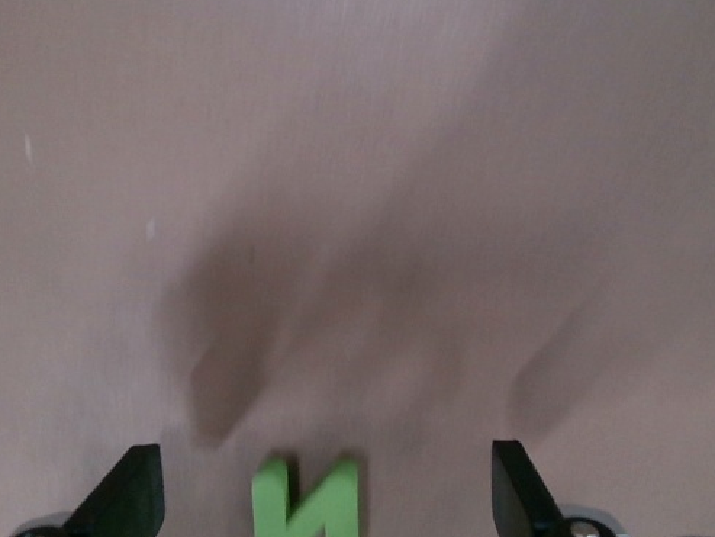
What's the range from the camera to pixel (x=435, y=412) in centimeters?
16.1 centimeters.
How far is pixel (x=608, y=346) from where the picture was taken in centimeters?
15.4 centimeters.
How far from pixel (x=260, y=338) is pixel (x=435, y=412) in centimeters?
5.4 centimeters.
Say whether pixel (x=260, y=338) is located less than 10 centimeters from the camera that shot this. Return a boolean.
False
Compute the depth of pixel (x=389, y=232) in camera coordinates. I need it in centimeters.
14.9 centimeters.
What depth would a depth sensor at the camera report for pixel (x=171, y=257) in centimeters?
15.3 centimeters.
